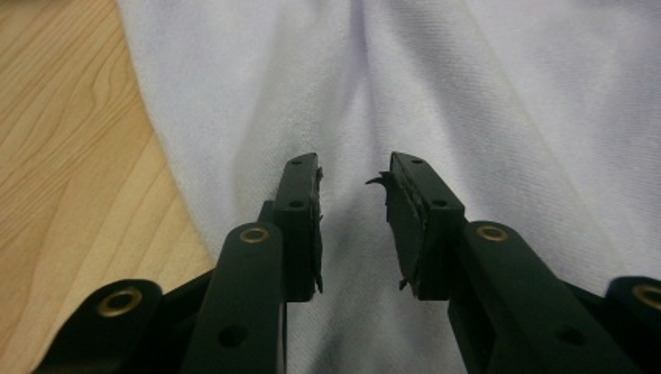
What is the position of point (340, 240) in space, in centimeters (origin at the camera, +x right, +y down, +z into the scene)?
(0.3, 1.7, 10.9)

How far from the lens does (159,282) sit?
0.117 metres

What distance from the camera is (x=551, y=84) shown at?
0.134 meters

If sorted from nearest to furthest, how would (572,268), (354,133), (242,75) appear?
(572,268) < (354,133) < (242,75)

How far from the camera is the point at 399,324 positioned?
10.8 centimetres

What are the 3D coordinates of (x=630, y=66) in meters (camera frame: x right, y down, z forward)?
(0.127, -0.051, 0.142)

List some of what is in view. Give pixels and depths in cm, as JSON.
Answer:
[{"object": "cloth", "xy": [482, 94], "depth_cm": 12.0}]

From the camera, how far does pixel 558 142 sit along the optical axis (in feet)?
0.386

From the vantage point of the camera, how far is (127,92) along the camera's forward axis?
15.0cm

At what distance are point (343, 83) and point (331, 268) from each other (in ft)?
0.234

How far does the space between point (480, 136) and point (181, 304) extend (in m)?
0.104

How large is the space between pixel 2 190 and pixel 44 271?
0.042m

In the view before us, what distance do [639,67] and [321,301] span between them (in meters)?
0.163

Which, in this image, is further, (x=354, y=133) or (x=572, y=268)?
(x=354, y=133)

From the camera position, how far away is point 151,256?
121 mm

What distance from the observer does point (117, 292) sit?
6.1cm

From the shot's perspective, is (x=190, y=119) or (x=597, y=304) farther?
(x=190, y=119)

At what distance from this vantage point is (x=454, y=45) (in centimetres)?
12.9
